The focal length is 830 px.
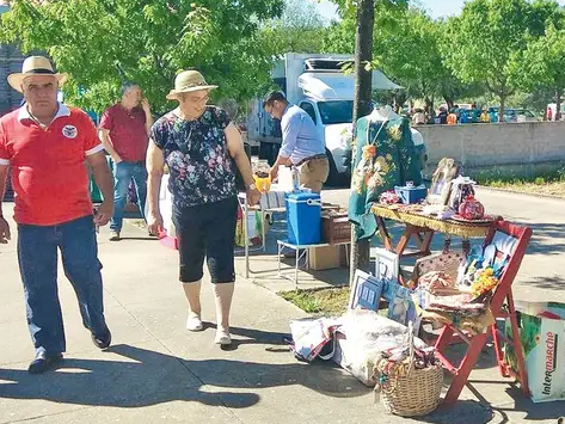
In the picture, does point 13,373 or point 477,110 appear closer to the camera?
point 13,373

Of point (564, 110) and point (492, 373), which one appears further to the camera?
point (564, 110)

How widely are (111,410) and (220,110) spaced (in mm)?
2191

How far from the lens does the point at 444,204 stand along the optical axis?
586cm

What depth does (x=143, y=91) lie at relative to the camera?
11.0 meters

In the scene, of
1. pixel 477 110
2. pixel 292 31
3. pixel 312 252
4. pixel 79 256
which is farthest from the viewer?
pixel 292 31

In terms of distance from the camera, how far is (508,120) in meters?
44.6

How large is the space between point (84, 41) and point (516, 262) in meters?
7.31

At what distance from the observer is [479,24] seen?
4667cm

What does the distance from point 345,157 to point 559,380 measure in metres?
13.5

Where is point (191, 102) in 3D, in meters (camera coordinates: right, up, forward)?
(-0.61, 0.75, 5.76)

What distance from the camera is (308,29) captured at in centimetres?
5457

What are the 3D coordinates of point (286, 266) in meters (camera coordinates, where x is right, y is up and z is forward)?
(0.04, -0.57, 8.74)

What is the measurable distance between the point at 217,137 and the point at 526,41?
1740 inches

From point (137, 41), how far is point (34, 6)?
5.02 feet

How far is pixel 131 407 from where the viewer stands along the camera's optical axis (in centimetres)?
498

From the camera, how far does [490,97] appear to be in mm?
64148

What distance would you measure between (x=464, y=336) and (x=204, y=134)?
2227mm

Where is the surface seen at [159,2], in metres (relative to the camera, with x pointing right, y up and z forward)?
(-1.51, 2.60, 10.49)

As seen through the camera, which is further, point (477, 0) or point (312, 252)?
point (477, 0)

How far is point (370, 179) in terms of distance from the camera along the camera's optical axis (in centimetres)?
701

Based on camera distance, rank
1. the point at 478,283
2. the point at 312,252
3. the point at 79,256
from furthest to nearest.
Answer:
the point at 312,252 → the point at 79,256 → the point at 478,283

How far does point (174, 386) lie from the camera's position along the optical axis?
5287mm
